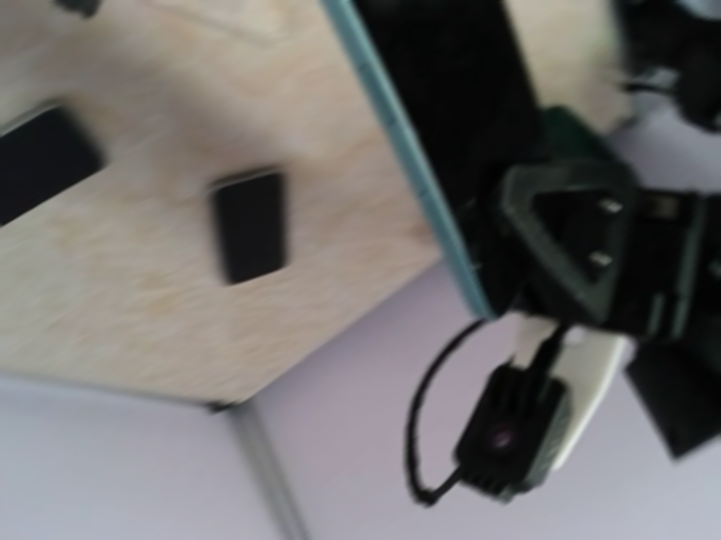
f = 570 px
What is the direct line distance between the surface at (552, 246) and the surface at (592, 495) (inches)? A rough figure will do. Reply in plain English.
Close to 23 in.
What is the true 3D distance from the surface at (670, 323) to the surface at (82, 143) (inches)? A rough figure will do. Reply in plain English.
Just about 15 in.
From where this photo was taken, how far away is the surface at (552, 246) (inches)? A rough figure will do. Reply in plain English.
Its depth is about 7 in.
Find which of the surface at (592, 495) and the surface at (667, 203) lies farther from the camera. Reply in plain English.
Farther: the surface at (592, 495)
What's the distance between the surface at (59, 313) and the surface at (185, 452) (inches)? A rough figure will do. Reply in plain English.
My estimate is 13 in.
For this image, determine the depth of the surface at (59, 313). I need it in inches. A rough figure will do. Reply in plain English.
It's 20 in away.
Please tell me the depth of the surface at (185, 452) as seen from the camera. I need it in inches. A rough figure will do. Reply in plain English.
Its depth is about 30 in.
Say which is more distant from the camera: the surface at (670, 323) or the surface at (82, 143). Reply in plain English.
The surface at (82, 143), it's more distant.
